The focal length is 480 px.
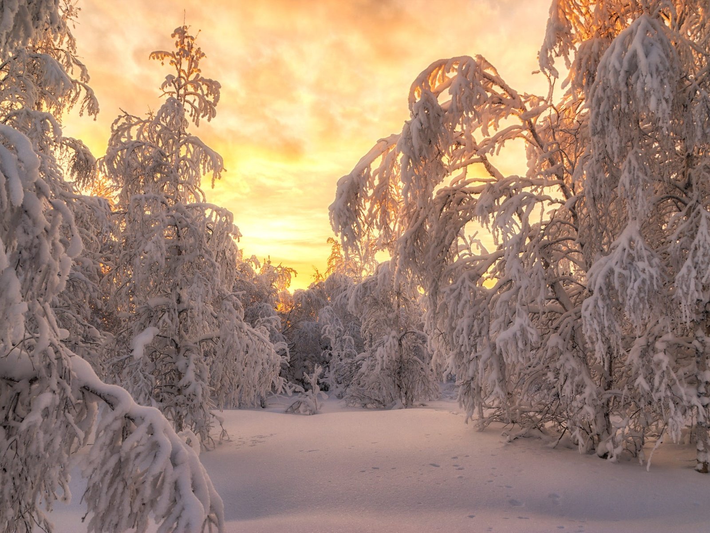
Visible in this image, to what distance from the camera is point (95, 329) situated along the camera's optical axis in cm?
788

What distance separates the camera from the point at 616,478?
5.93m

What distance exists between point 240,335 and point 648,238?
6.51m

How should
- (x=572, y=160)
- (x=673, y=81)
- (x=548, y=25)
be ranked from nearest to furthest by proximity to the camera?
(x=673, y=81) < (x=548, y=25) < (x=572, y=160)

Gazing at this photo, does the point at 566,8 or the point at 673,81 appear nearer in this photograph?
the point at 673,81

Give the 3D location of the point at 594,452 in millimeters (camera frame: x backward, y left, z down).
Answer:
(-7004, -3513, 2720)

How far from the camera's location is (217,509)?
2238mm

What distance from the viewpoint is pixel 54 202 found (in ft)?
6.93

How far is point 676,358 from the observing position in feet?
21.6

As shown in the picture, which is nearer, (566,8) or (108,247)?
(566,8)

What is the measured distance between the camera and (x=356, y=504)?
5348 mm

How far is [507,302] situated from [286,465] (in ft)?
12.8

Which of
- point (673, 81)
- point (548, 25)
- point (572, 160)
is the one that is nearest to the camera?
point (673, 81)

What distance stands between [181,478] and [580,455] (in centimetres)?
646

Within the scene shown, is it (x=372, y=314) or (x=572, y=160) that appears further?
(x=372, y=314)

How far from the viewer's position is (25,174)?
206cm

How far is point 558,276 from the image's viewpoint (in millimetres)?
7645

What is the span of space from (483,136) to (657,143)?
2.45 m

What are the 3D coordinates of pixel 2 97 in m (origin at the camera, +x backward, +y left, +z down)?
(-7.44, 5.49, -2.63)

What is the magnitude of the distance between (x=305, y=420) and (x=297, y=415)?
1.70m

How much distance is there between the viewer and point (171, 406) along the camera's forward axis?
24.6 ft

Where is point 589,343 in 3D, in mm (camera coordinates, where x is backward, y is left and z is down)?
(-5977, -2926, 962)

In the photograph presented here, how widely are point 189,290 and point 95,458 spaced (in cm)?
550
